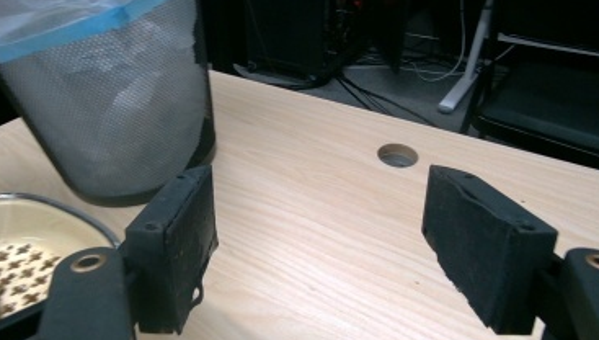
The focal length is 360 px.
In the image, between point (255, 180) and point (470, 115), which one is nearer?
point (255, 180)

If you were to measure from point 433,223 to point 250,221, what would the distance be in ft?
0.936

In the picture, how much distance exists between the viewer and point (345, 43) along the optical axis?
2.062 meters

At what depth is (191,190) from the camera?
85 mm

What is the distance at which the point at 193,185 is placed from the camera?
87 millimetres

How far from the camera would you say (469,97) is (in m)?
1.773

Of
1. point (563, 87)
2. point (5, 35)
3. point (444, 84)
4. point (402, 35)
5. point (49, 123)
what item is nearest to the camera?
point (5, 35)

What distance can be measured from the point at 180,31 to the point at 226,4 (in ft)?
5.198

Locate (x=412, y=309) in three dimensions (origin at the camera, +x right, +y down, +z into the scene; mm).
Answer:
(90, 112, 289)

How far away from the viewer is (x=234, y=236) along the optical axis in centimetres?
35.2

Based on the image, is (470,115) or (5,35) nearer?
(5,35)

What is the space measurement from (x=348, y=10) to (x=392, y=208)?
189.9cm

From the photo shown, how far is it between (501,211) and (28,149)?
0.585 m

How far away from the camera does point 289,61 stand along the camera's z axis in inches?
74.49

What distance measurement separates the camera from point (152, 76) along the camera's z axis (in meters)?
0.328

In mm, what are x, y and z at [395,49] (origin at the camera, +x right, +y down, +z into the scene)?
(476, -595, 1762)

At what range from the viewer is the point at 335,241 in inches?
13.57

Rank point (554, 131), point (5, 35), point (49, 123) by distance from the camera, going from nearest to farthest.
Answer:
point (5, 35)
point (49, 123)
point (554, 131)

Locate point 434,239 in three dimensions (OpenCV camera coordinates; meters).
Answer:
(0.037, 0.019, 0.098)

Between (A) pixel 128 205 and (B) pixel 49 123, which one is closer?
(B) pixel 49 123

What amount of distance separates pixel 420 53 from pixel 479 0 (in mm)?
494

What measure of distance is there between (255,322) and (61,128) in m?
0.254

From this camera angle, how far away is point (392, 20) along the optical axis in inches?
69.48
